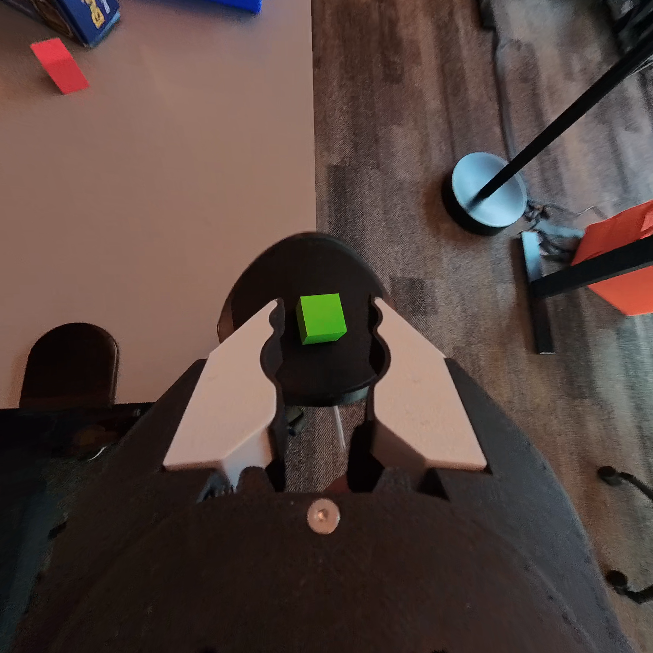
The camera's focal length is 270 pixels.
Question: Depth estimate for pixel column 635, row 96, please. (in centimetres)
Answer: 169.9

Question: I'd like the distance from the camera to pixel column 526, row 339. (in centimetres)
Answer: 118.0

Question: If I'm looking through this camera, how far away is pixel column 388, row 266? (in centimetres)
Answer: 112.6

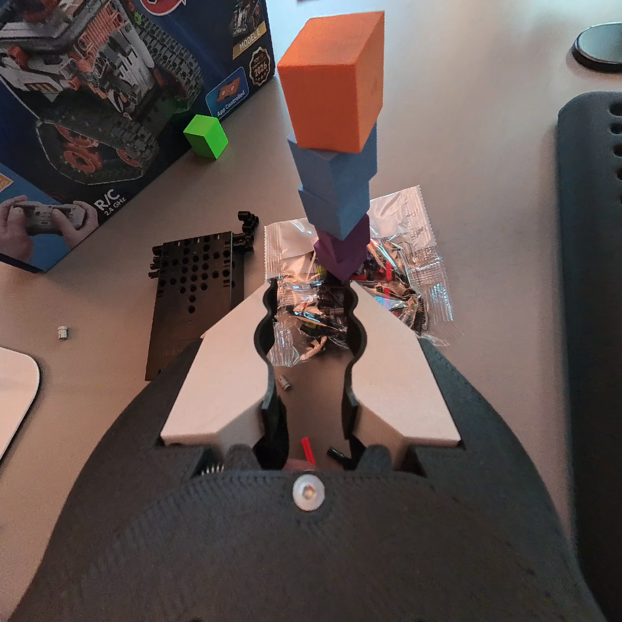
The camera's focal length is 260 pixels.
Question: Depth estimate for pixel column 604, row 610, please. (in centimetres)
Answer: 11.2

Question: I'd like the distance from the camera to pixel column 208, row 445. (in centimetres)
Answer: 6.2

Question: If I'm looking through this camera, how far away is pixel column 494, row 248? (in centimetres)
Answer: 18.8

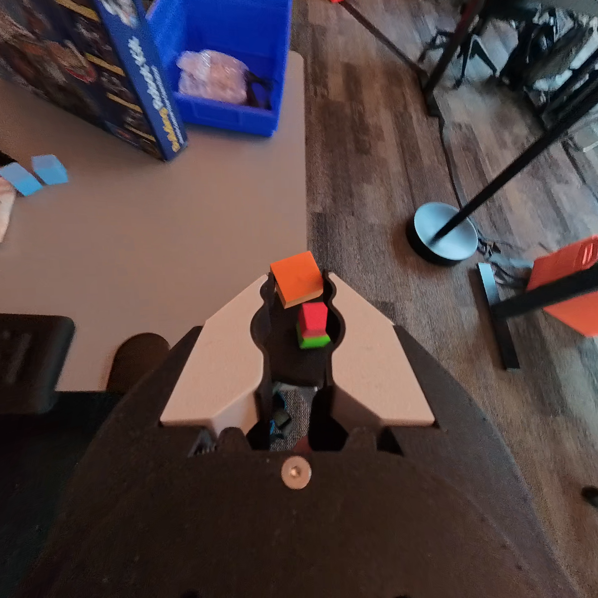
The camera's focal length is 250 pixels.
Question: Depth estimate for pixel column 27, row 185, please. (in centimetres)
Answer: 34.1

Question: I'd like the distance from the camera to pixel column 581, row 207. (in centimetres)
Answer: 173.1

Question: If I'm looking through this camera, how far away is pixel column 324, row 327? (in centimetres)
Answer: 21.7

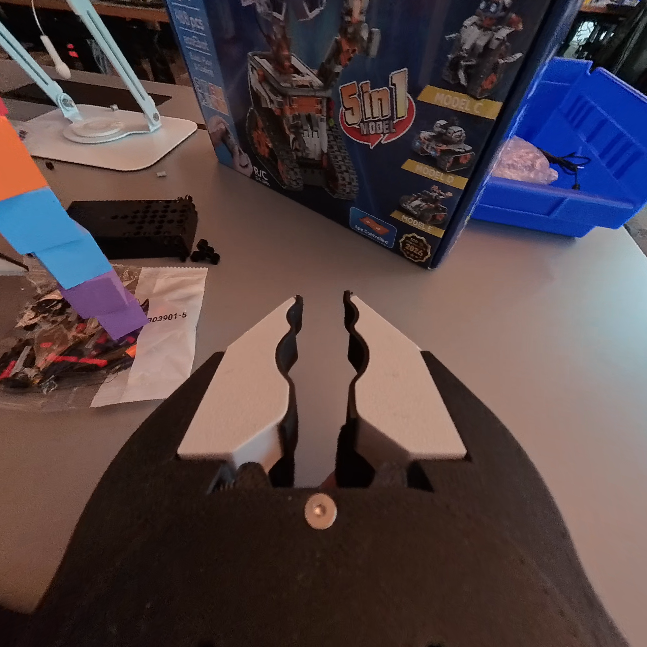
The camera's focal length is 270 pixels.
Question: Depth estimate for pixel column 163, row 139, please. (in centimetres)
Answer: 38.7

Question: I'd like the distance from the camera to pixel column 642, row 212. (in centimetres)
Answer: 172.7

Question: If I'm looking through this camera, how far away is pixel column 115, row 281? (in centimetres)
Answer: 16.6

